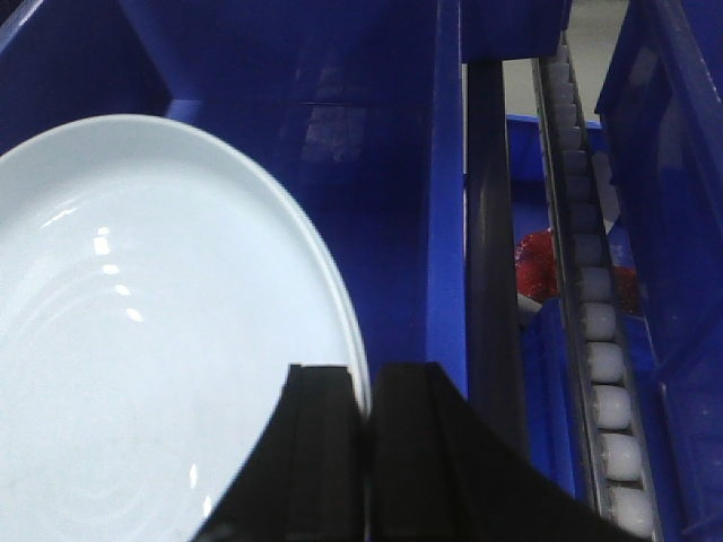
[INFO] less depth (the plate near 147,339 vs pixel 341,220): The plate near 147,339.
